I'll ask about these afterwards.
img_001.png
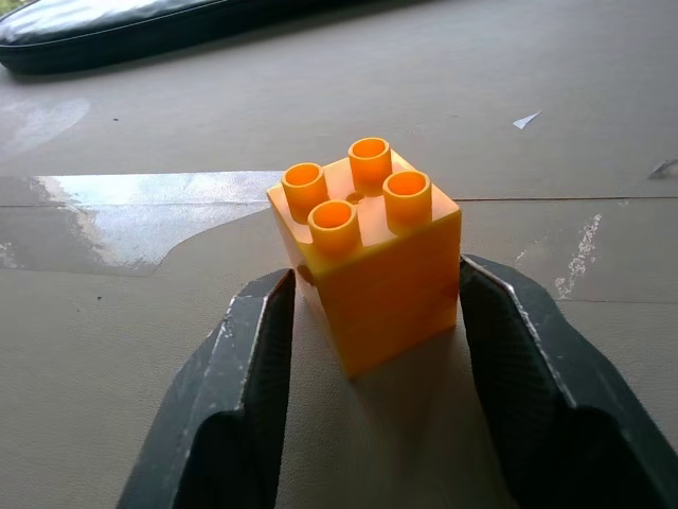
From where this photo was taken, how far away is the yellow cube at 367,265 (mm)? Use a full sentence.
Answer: The depth at the yellow cube at 367,265 is 83 millimetres.
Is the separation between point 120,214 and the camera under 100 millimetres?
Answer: no
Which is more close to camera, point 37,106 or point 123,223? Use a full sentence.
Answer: Checking point 37,106 against point 123,223, the one with less depth is point 123,223.
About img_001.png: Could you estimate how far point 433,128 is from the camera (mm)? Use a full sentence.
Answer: From where the picture was taken, point 433,128 is about 170 millimetres away.
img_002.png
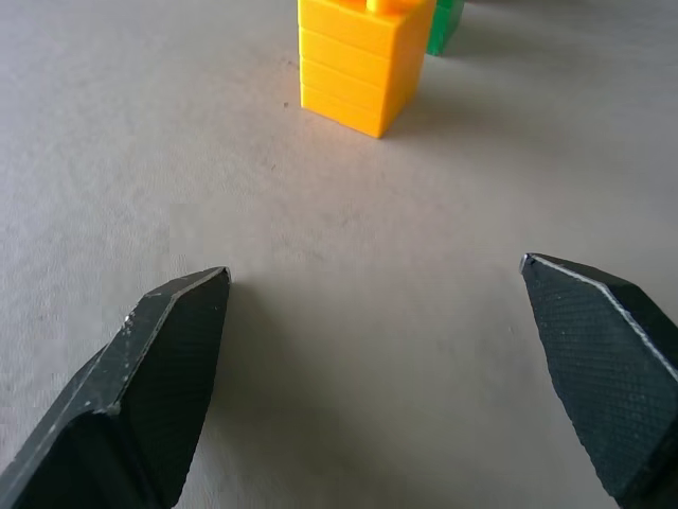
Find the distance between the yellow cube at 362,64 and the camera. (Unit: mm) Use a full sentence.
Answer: Relative to the camera, the yellow cube at 362,64 sits at a depth of 118 millimetres.
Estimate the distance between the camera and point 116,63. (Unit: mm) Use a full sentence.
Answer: Point 116,63 is at a depth of 152 millimetres.
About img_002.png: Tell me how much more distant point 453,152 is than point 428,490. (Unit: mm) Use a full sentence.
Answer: The additional distance from the camera to point 453,152, beyond point 428,490, is 54 millimetres.
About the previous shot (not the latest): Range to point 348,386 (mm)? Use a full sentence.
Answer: The range from the camera to point 348,386 is 98 millimetres.
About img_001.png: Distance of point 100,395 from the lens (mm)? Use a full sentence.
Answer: From where the picture was taken, point 100,395 is about 104 millimetres away.
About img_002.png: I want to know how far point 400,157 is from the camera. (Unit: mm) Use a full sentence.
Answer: Point 400,157 lies at roughly 131 millimetres from the camera.
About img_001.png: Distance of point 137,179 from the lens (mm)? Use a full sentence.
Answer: Point 137,179 is at a depth of 186 millimetres.
